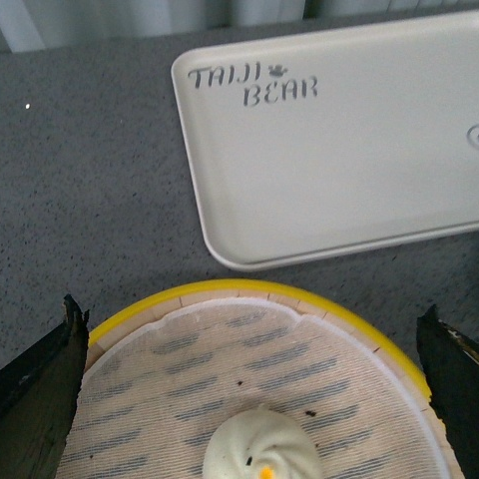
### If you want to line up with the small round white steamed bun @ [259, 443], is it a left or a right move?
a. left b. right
b

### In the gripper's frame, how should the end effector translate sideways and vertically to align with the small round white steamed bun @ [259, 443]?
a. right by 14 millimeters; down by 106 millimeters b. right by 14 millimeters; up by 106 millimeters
a

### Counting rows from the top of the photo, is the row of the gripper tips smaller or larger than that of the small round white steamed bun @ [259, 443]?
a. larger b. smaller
b

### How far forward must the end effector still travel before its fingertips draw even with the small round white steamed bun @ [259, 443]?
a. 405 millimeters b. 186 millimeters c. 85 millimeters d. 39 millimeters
d

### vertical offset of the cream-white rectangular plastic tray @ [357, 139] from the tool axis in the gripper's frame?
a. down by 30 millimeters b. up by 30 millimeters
a

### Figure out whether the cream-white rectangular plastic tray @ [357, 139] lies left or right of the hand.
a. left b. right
b

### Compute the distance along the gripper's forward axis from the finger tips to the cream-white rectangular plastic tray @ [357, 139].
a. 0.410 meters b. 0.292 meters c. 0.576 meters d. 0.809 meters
b

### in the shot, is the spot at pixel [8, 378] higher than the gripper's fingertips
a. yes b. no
b

